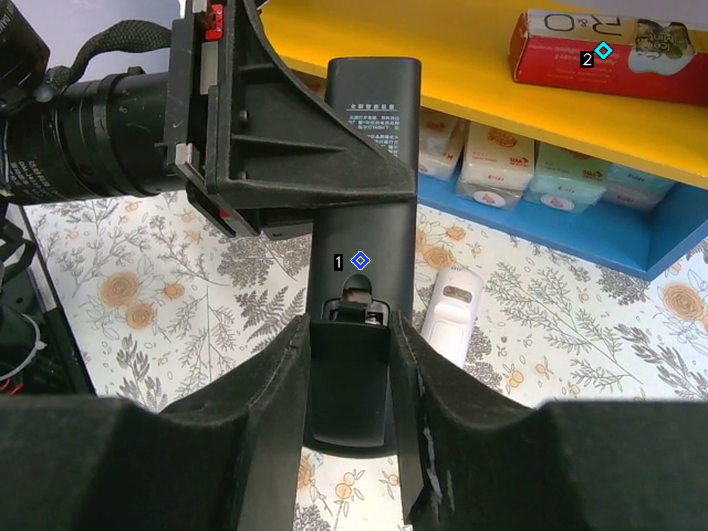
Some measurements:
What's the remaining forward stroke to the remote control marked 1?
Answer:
Approx. 3.8 cm.
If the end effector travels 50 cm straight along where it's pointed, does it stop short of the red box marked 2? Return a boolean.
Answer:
False
